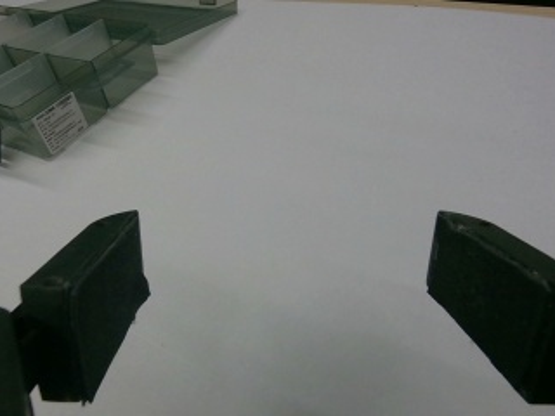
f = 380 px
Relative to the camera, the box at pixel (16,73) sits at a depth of 24.9 cm.
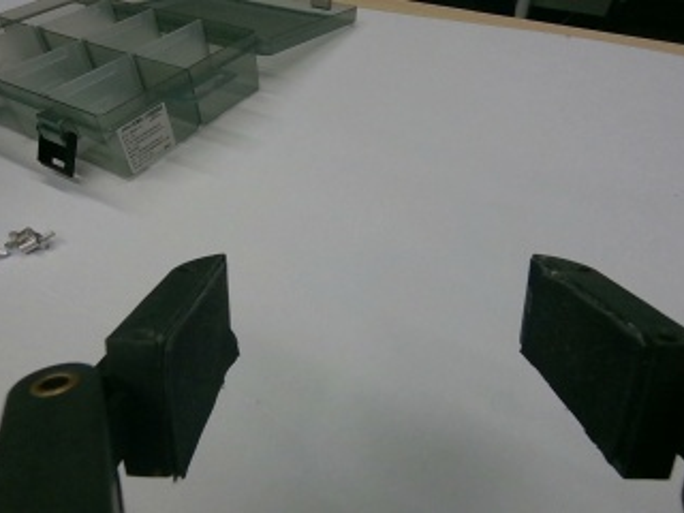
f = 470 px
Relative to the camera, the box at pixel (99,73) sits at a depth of 27.4 cm.
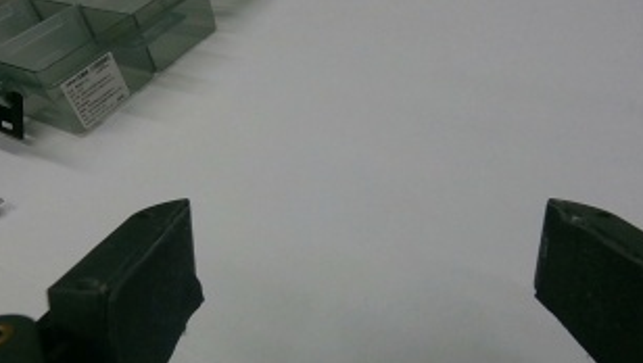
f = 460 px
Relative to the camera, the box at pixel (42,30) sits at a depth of 26.2 cm.
